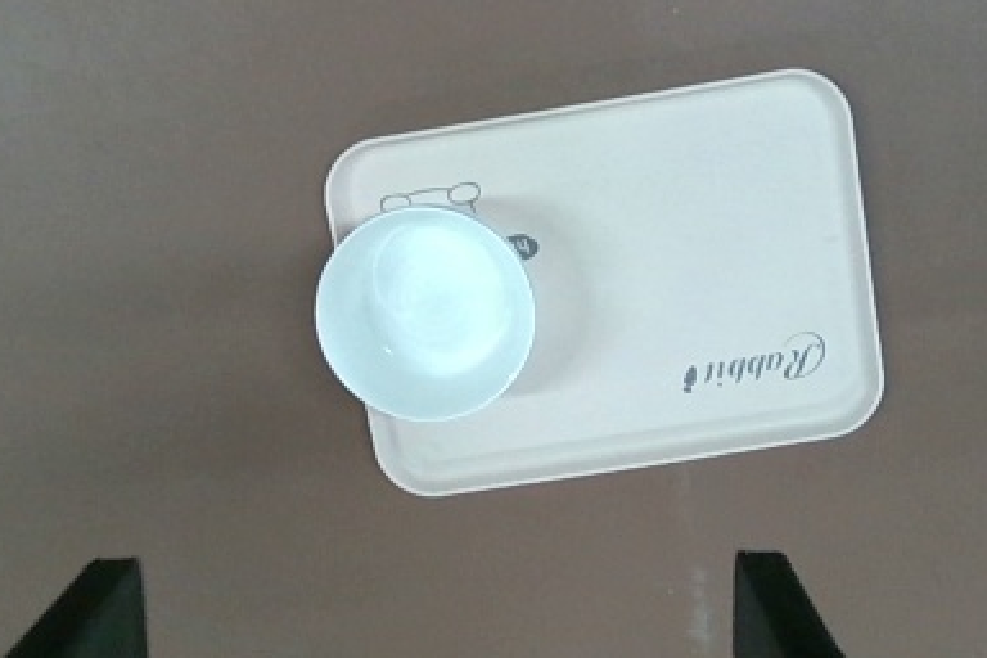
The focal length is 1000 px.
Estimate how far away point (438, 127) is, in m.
0.58
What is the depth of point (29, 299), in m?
0.60
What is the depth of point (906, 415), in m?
0.59
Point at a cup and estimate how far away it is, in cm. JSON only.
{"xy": [422, 294], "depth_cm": 57.7}
